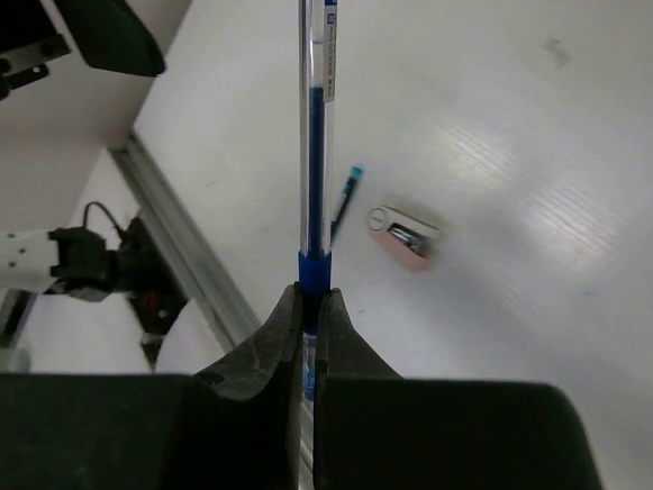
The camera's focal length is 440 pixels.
Question: Of point <97, 20> and the thin blue pen at <314, 142>, is the latter farther from the camera?
Options: No | Yes
Answer: No

Question: In the actual world, point <224, 330> is how far from the thin blue pen at <314, 142>?
Options: 39 inches | 19 inches | 83 inches
Answer: 19 inches

Question: Tell me which of point <406, 180> and point <224, 330> sits nearer to the lens.
Options: point <406, 180> | point <224, 330>
Answer: point <406, 180>

Question: Point <542, 377> to point <372, 92>, how far?
Options: 6 inches | 25 inches | 3 inches | 12 inches
Answer: 12 inches

Question: Estimate, in the real 3D scene, the distance from point <397, 296> to point <343, 16>.
Options: 3 inches | 6 inches | 1 inch | 12 inches
Answer: 12 inches

Question: Which one's nearer, point <397, 296> or point <343, 16>?
Options: point <343, 16> | point <397, 296>
Answer: point <397, 296>

Question: Estimate the camera's range to point <542, 377>.
Options: 13 inches | 119 inches | 27 inches | 56 inches
Answer: 13 inches

